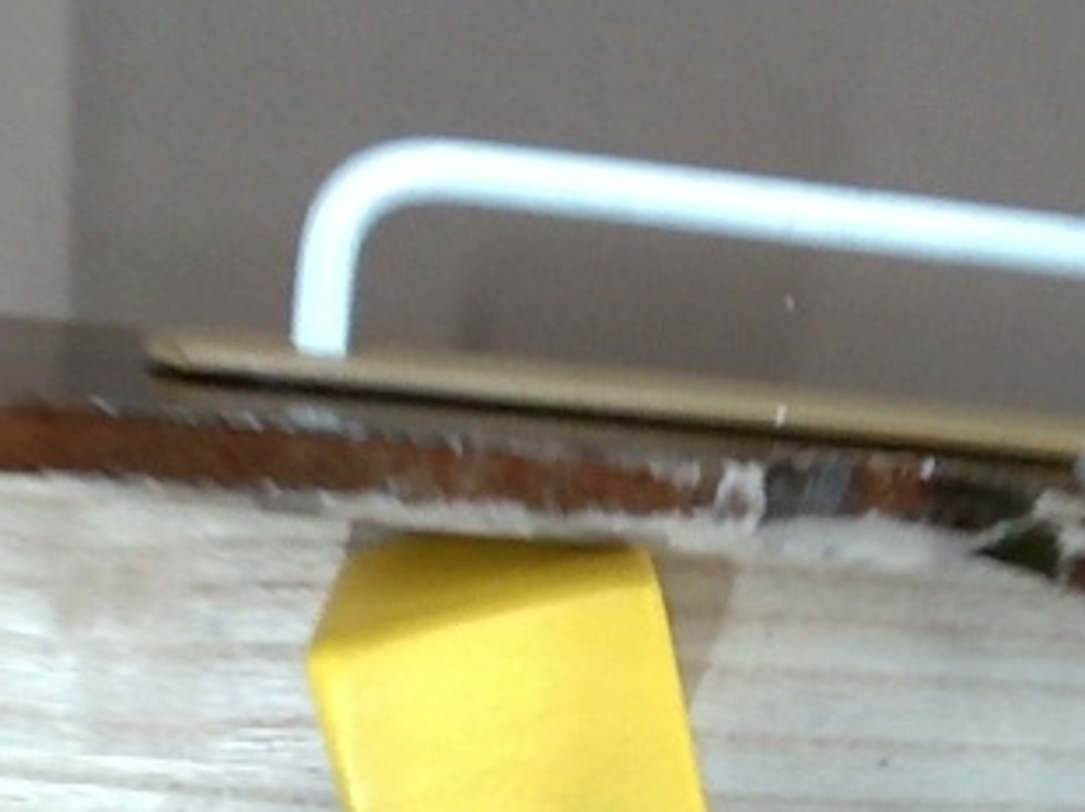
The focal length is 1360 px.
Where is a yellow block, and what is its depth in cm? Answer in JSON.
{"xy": [519, 740], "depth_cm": 18.4}
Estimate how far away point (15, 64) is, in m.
0.303
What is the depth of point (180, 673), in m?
0.229
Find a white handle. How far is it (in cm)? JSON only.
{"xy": [855, 222], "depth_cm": 19.2}
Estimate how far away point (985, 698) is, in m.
0.248
